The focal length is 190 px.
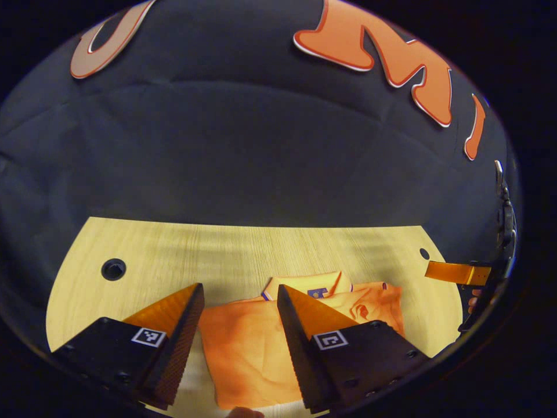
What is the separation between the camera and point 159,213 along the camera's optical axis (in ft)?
1.083

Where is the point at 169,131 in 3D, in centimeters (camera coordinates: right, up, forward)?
(-14.9, 12.9, 21.0)

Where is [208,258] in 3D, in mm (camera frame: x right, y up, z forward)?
(-133, -110, 327)

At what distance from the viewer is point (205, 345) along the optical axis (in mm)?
188

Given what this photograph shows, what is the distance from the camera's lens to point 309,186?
0.339 m

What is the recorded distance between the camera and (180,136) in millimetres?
221

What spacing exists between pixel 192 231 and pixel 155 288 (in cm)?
16.1

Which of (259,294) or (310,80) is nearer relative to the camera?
(310,80)

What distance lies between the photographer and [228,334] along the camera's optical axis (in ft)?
0.703

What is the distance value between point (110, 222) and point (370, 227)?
0.709 meters

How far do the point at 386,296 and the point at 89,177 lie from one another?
27.21 inches

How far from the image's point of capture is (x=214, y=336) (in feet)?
0.675

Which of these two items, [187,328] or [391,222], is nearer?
[187,328]

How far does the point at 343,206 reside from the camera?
411 millimetres

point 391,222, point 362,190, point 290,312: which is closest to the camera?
point 290,312

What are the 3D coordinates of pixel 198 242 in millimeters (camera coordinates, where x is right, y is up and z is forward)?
(-163, -78, 348)

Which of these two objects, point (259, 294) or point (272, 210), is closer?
point (259, 294)

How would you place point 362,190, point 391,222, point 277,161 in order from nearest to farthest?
point 277,161 → point 362,190 → point 391,222

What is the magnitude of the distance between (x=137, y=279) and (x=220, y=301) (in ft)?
0.534

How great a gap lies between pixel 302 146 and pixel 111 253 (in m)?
0.434

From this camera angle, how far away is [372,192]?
0.389 meters

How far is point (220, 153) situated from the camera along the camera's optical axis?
0.851ft

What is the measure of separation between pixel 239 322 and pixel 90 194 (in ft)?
1.360
